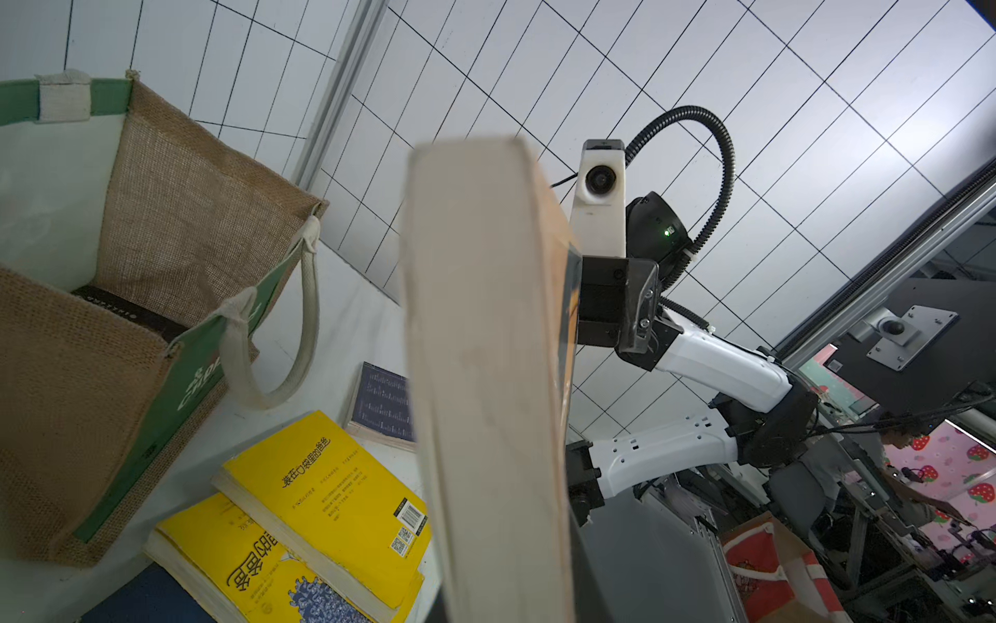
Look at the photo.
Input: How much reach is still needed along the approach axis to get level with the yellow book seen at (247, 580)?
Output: 9.9 centimetres in the pointing direction.
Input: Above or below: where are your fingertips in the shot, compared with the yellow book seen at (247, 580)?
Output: The fingertips appear above the yellow book seen at (247, 580) in the shot.
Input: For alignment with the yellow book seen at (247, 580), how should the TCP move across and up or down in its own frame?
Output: It's 21.7 centimetres to the left and 21.9 centimetres down.
